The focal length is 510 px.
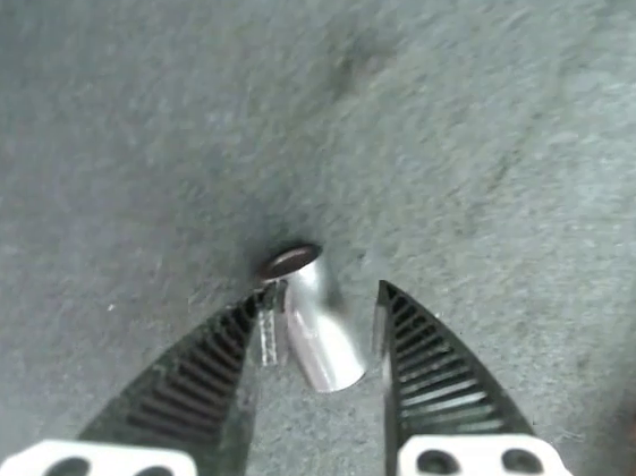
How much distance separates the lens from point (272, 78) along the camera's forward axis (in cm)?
14.0

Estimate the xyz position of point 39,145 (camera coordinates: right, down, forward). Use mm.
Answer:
(-75, -25, 138)

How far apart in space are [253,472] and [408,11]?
16.1 centimetres

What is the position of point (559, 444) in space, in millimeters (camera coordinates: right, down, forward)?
(90, 77, 196)

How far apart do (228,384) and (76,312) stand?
79 mm

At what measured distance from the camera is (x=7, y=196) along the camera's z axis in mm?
141

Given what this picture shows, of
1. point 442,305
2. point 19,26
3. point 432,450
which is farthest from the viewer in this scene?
point 442,305

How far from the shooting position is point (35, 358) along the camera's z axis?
6.27 inches

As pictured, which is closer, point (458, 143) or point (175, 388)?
point (175, 388)

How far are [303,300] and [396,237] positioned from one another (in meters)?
0.04

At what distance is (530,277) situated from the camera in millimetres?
169

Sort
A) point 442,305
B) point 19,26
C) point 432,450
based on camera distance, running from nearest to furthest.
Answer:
1. point 432,450
2. point 19,26
3. point 442,305

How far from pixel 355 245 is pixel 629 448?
139 millimetres

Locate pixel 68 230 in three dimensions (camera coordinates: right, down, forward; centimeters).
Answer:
(-7.1, -0.2, 14.7)

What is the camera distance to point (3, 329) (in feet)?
0.51

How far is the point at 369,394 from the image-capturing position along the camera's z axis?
182 millimetres

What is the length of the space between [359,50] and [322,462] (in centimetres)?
14.0

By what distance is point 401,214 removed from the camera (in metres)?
0.16

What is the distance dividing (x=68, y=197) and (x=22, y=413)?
0.07m

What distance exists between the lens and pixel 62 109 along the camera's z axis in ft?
0.45

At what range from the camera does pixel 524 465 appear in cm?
8.0

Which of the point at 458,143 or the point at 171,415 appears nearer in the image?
the point at 171,415

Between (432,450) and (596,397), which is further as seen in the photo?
(596,397)
